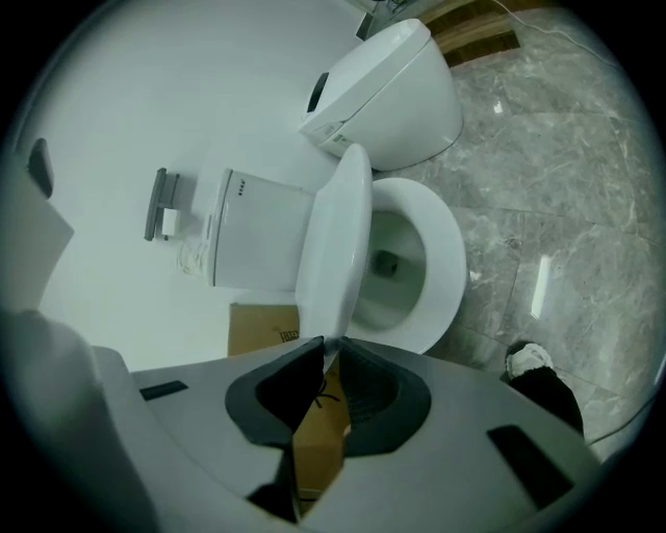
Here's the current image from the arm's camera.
So how much further back is the point at (466, 295) than the point at (420, 350), then? No need to be exact.
Answer:
About 10 in further away.
So how much further back is the point at (231, 344) than the point at (226, 195), then? No need to be exact.
Answer:
About 2 in further away.
Say whether the point at (235, 277) is located less than 33 in from the camera that shot this. (Y/N)
Answer:
Y
